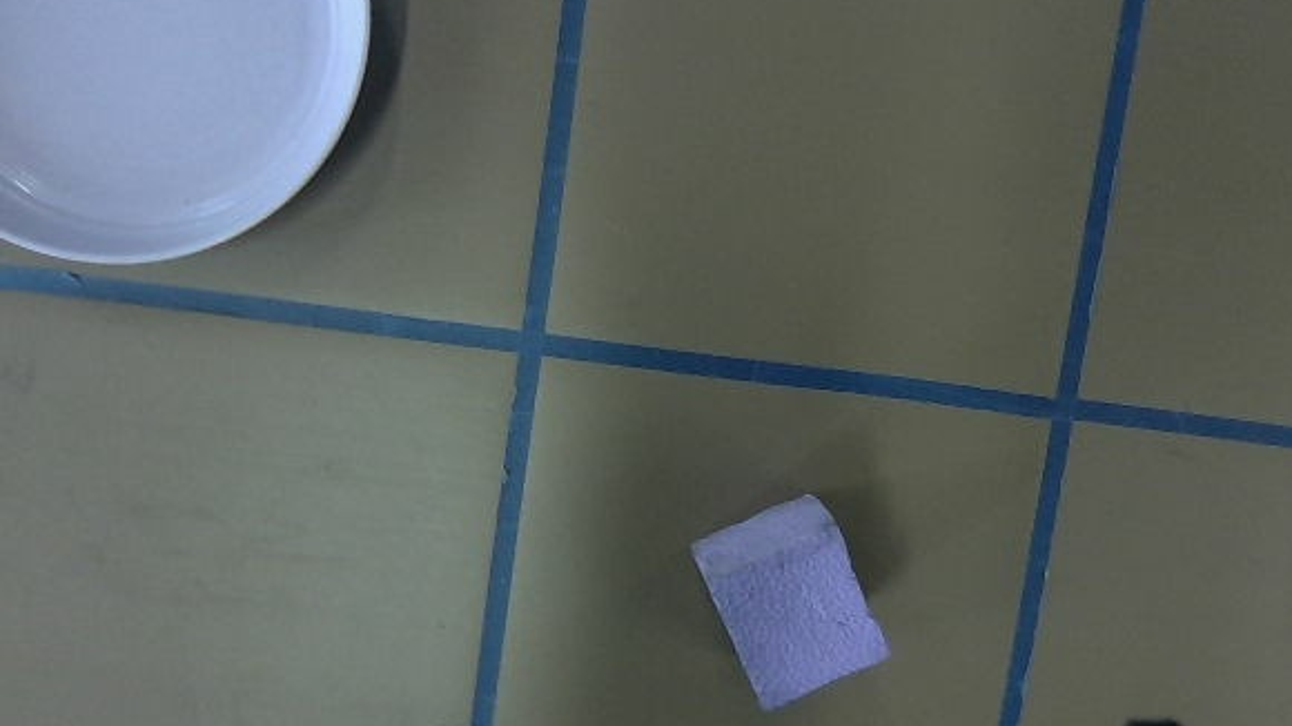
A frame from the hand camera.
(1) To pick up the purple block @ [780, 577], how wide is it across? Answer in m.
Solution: 0.05 metres.
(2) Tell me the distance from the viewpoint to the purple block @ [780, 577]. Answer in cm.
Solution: 40 centimetres.
